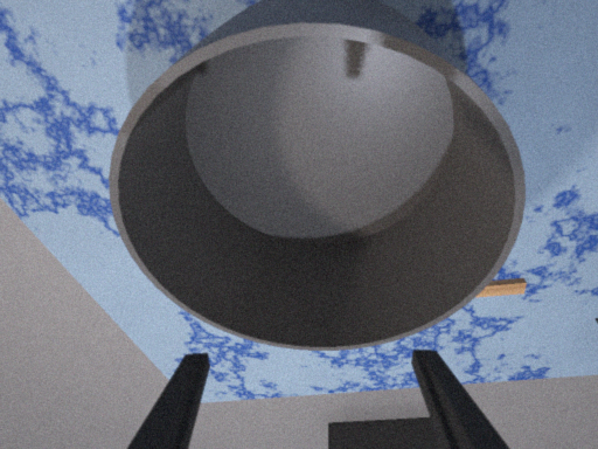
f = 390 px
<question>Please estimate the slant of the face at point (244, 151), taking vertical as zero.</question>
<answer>90°</answer>
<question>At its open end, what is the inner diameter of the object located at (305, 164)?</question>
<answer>13.4 cm</answer>
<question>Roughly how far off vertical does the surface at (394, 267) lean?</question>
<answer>3°</answer>
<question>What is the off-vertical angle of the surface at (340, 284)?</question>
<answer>3°</answer>
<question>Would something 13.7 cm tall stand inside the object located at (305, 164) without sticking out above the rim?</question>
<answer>no</answer>
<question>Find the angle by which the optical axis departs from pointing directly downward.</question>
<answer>40°</answer>
